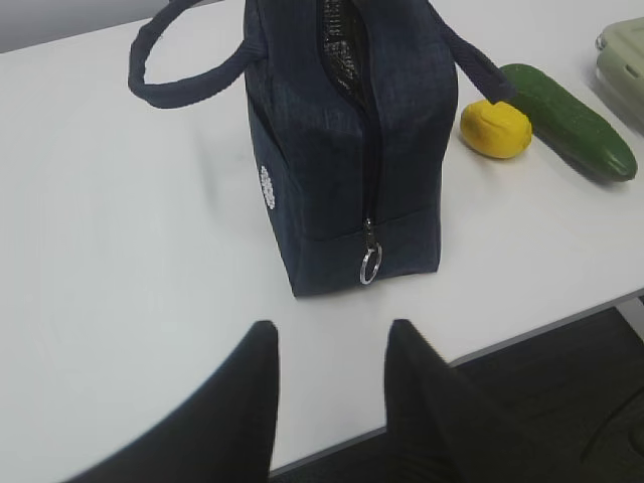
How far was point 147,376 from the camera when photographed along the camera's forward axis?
32.8cm

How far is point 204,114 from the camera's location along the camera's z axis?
481 mm

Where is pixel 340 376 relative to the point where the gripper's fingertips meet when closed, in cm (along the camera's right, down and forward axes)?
(1.0, 6.8, 20.6)

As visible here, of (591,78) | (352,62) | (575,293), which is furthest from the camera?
(591,78)

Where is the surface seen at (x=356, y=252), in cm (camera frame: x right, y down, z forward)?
(2.3, 1.8, 32.5)

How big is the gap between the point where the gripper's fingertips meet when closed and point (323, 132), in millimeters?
151

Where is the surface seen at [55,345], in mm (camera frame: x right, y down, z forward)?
(-183, 83, 345)

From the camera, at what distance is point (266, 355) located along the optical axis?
0.330 ft

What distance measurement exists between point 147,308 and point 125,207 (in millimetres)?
101

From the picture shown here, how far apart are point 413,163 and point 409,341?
0.183 meters

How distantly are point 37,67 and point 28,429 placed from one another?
1.284 ft

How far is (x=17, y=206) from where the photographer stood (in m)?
0.421

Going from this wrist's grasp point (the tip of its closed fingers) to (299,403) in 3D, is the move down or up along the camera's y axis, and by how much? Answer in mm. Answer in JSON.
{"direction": "down", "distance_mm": 82}

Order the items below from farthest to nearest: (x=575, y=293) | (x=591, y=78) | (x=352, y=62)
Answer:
1. (x=591, y=78)
2. (x=575, y=293)
3. (x=352, y=62)

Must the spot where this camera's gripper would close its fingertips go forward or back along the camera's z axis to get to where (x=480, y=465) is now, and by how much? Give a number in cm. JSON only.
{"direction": "back", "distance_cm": 5.6}

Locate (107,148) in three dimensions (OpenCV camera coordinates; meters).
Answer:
(-0.197, -0.070, 0.458)

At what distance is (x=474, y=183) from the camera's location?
1.374 ft

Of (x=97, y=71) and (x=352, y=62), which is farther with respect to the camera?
(x=97, y=71)

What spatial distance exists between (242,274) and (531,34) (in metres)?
0.407

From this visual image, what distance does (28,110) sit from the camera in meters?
0.495

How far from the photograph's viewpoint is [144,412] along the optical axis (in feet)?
1.035

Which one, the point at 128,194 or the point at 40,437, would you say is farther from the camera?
the point at 128,194

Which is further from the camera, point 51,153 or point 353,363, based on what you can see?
point 51,153

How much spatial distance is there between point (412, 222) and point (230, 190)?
0.568 feet

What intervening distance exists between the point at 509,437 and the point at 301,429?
0.844ft

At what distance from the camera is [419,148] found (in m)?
0.270

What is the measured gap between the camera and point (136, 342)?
34.3 centimetres
